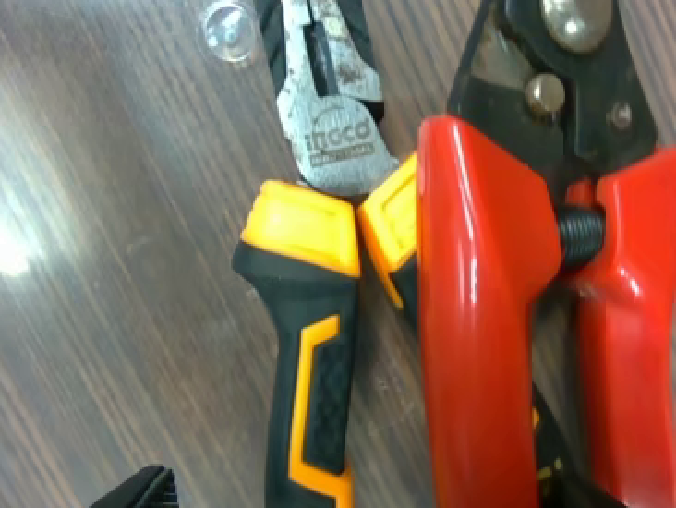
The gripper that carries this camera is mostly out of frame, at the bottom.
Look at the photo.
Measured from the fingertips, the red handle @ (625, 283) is 5.4 cm away.
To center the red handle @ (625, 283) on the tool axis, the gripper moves 4.2 cm right and 3.1 cm up.
